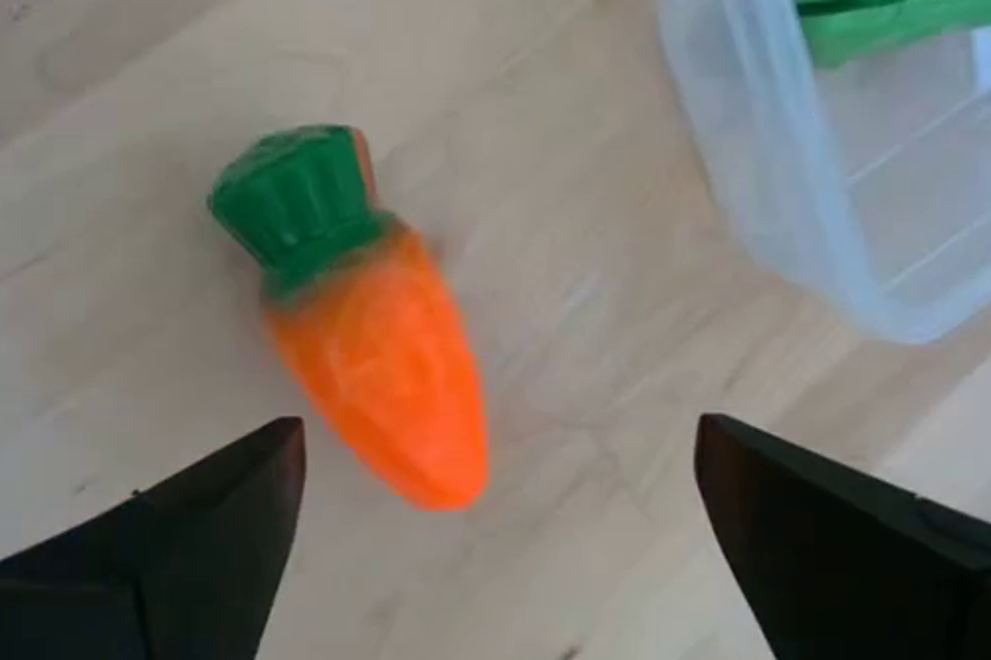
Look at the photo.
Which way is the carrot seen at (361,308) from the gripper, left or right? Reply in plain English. Compared with the jaws, the carrot seen at (361,308) is off to the left.
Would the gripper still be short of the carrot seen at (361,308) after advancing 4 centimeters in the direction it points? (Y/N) N
